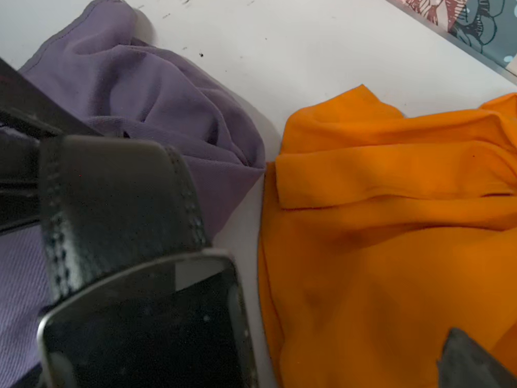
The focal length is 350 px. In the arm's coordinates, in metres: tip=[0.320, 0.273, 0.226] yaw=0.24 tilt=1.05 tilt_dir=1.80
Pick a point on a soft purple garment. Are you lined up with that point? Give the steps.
Soft purple garment: at (157, 102)
Where the gripper would land if lowered vertically: (261, 379)
Error right in the picture ≈ -0.100 m
Error up in the picture ≈ 0.201 m
Picture right, in the arm's axes = (cos(yaw), sin(yaw)) = (cos(0.24), sin(0.24)) = (0.971, 0.238)
Picture up, in the arm's axes = (-sin(yaw), cos(yaw)) = (-0.238, 0.971)
Move = error right · picture right + error up · picture up = -0.100 · (0.971, 0.238) + 0.201 · (-0.238, 0.971) = (-0.145, 0.171) m
Target = tip + move = (0.320, 0.273) + (-0.145, 0.171) = (0.175, 0.444) m
Distance to move = √((-0.145)² + 0.171²) = 0.224 m
Lined up (within 0.02 m)? 0.224 ≥ 0.02, so no
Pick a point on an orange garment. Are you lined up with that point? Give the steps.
Orange garment: at (513, 215)
Where the gripper would land if lowered vertically: (261, 379)
Error right in the picture ≈ 0.202 m
Error up in the picture ≈ 0.104 m
Picture right, in the arm's axes = (cos(yaw), sin(yaw)) = (cos(0.24), sin(0.24)) = (0.971, 0.238)
Picture up, in the arm's axes = (-sin(yaw), cos(yaw)) = (-0.238, 0.971)
Move = error right · picture right + error up · picture up = 0.202 · (0.971, 0.238) + 0.104 · (-0.238, 0.971) = (0.171, 0.149) m
Target = tip + move = (0.320, 0.273) + (0.171, 0.149) = (0.491, 0.422) m
Distance to move = √(0.171² + 0.149²) = 0.227 m
Lined up (within 0.02 m)? 0.227 ≥ 0.02, so no
